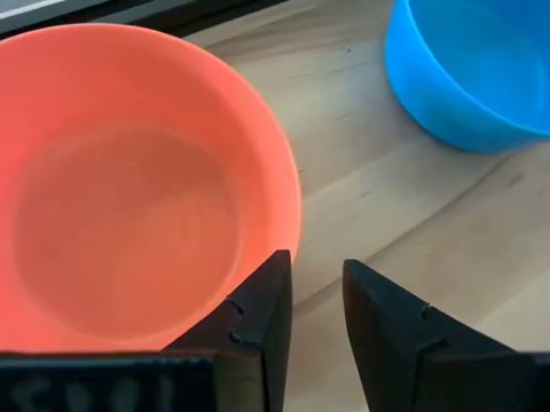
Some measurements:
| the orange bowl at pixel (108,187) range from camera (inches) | 5.9 |
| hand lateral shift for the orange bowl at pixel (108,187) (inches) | left: 3.2 |
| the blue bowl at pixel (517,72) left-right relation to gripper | right |
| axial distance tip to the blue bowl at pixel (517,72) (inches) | 4.7 |
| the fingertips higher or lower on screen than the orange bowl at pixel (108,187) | lower |
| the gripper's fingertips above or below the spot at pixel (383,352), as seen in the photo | above |
